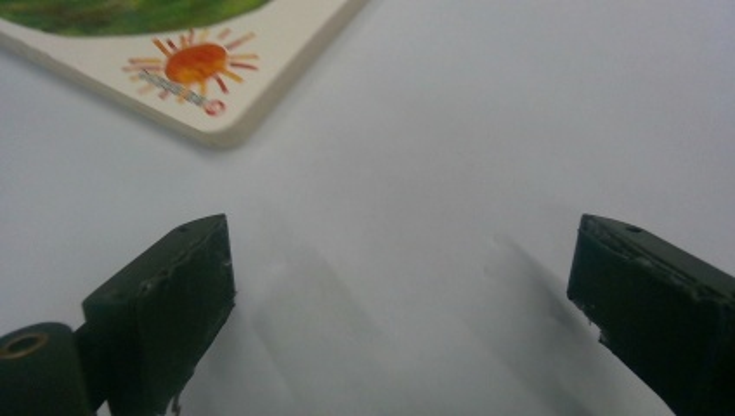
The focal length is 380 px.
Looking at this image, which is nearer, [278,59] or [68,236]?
[68,236]

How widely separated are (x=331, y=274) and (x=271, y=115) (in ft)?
0.220

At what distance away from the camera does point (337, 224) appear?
4.68 inches

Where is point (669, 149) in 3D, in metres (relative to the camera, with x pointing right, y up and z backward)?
(0.103, 0.020, -0.127)

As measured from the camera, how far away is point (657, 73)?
0.144 metres

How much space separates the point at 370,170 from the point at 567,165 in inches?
2.61

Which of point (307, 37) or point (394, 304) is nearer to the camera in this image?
point (394, 304)

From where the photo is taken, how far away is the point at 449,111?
0.138 meters

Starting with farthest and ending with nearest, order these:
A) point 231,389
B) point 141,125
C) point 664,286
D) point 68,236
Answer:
point 141,125 → point 68,236 → point 231,389 → point 664,286

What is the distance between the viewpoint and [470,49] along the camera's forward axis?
154mm

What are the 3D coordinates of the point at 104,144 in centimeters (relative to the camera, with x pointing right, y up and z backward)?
(-9.6, 2.3, -13.7)

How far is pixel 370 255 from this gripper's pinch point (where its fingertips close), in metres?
0.011

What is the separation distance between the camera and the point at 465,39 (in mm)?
157

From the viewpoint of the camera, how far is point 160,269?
0.064 meters

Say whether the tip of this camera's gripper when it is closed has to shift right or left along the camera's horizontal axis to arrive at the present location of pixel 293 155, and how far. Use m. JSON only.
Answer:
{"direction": "left", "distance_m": 0.034}

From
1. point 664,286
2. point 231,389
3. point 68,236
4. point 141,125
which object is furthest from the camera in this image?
point 141,125

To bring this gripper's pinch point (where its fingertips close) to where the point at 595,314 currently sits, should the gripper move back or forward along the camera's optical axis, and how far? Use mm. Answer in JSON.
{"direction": "back", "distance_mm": 35}

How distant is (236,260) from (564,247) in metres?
0.099

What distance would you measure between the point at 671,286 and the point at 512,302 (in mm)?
47

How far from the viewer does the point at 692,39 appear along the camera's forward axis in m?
0.152

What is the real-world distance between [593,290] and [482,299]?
3.3cm

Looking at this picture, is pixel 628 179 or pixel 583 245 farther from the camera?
pixel 628 179

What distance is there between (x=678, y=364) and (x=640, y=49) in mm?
139

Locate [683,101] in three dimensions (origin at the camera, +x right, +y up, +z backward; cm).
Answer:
(11.6, 3.9, -13.7)

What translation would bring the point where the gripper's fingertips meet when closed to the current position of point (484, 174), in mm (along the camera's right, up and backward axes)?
(30, 18, -13)

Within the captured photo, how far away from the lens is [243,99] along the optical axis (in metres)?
0.144

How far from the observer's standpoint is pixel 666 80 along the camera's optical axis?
0.466 feet
